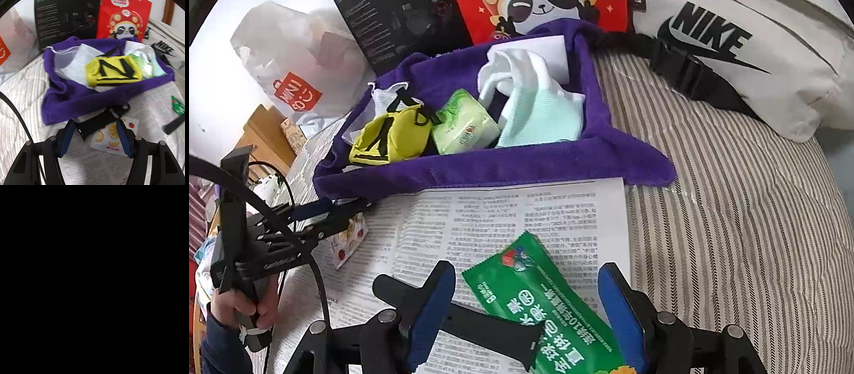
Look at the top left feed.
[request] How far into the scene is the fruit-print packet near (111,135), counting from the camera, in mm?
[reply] About 112 mm.
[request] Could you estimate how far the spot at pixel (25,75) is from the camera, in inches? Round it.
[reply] About 7 in.
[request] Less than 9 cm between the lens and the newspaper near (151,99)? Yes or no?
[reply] No.
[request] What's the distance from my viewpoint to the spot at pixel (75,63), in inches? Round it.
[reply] About 7 in.
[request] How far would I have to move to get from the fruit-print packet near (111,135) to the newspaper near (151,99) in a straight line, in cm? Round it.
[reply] About 12 cm.
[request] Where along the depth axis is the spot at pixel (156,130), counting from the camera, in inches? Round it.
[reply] About 4 in.
